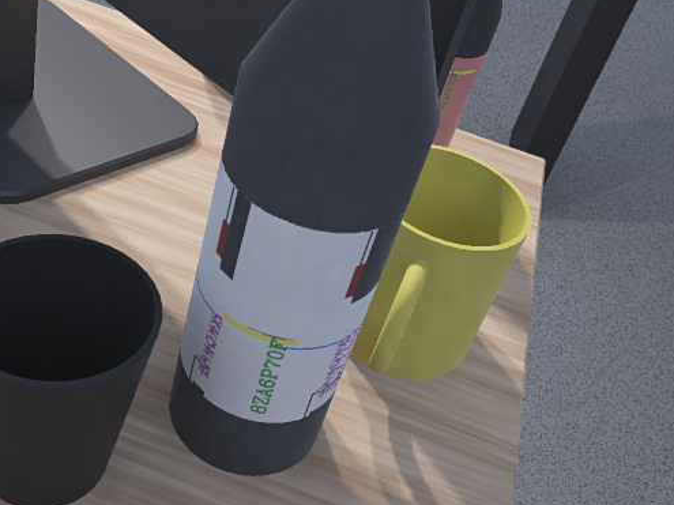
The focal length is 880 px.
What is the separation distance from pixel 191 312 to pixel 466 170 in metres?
0.19

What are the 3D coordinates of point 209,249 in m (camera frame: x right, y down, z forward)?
(-0.052, -0.001, 0.351)

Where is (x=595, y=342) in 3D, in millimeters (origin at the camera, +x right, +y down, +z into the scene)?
(463, 161, 1618)

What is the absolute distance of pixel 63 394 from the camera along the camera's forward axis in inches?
12.03

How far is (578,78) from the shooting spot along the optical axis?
5.443 ft

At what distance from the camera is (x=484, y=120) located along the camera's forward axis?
214.3 cm

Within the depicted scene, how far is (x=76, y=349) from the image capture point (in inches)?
15.32

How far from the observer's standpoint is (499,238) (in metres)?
0.49

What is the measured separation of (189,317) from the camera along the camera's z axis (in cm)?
38.3

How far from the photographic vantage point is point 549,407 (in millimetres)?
1462

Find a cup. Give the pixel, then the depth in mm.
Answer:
(48,336), 384 mm

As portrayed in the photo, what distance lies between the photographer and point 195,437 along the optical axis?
0.40 m

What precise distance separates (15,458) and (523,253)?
1.215ft
